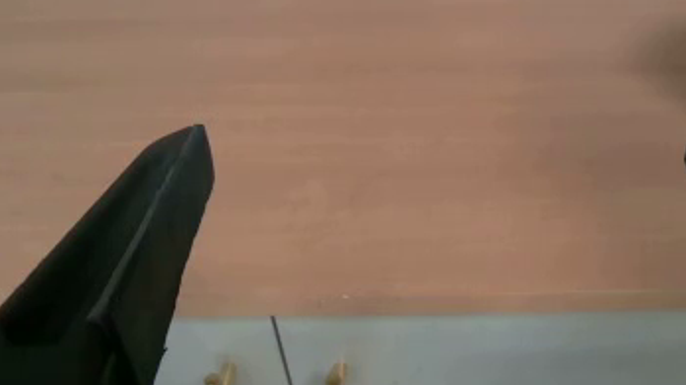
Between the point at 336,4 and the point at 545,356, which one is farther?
the point at 336,4

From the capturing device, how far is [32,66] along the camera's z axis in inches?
24.20

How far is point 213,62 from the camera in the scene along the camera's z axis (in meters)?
0.598

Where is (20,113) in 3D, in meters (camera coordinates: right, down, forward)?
(-0.264, -0.066, 0.553)

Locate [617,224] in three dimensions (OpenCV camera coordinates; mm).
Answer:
(178, 20, 397)

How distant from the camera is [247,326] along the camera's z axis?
1.290 ft

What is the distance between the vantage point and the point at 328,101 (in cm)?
53.1

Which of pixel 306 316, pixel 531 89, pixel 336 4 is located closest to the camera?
pixel 306 316

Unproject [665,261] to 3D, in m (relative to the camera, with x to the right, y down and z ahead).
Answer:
(0.196, 0.042, 0.370)

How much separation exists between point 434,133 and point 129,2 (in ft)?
1.337

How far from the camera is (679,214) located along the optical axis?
0.399 m

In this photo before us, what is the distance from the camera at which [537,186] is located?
0.432m

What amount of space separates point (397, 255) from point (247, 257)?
92 millimetres

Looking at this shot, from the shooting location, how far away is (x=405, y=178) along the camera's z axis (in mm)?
449

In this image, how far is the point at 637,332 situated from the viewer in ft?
1.270

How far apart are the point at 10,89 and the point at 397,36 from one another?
34.9 cm

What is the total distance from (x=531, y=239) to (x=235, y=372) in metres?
0.211

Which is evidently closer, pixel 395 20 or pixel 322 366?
pixel 322 366

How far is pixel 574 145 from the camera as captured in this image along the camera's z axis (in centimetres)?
46.3

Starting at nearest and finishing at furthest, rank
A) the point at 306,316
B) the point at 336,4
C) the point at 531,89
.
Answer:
the point at 306,316 → the point at 531,89 → the point at 336,4

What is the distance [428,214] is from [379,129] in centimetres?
10.3

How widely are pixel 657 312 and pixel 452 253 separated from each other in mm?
124
